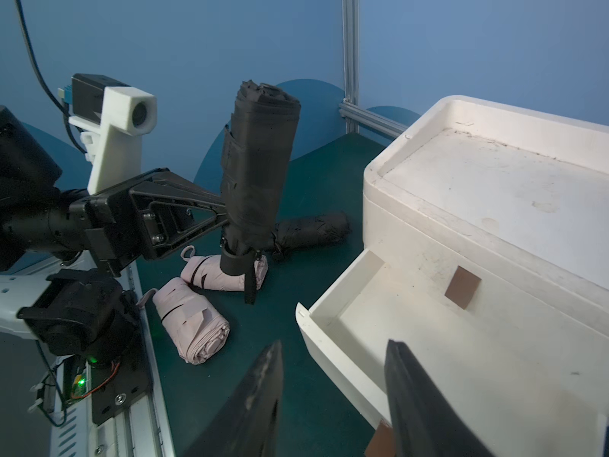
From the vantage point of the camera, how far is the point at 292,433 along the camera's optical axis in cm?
34.3

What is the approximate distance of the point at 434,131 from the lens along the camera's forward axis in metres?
0.32

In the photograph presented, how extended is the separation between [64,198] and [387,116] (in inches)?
29.56

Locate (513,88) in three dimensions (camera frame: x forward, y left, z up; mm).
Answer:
(449, -406, 254)

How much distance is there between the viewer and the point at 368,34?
26.61 inches

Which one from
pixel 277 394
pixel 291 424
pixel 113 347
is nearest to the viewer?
pixel 277 394

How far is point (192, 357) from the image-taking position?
1.308 feet

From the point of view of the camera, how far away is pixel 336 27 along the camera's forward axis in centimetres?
70.6

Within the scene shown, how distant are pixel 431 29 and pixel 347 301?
0.58 meters

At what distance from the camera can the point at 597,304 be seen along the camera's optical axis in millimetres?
149

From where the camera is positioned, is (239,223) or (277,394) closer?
(277,394)

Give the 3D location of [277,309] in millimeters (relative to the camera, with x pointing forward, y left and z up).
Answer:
(471, 46, -133)

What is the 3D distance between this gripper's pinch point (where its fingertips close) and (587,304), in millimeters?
184

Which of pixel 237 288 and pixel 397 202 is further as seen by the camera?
pixel 237 288

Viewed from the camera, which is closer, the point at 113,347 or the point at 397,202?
the point at 397,202

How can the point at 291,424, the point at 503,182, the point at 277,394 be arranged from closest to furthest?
1. the point at 277,394
2. the point at 503,182
3. the point at 291,424

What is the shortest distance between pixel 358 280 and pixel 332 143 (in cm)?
63.8

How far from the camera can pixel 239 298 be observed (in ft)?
1.64

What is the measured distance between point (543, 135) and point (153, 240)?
417 millimetres

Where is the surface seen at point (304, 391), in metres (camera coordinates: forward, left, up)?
(0.373, -0.002, -0.214)

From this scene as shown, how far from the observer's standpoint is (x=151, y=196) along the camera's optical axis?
0.23 metres

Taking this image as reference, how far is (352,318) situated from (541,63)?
20.36 inches

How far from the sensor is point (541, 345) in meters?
0.19

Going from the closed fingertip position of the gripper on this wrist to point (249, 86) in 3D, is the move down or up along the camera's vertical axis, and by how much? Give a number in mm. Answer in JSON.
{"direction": "up", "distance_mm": 140}

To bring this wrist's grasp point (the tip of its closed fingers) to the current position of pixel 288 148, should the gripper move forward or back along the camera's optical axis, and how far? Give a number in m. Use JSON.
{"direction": "forward", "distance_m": 0.101}

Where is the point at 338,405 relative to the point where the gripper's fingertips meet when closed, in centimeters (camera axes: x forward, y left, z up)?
(25.7, -3.8, -17.6)

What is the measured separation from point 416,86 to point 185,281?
686 millimetres
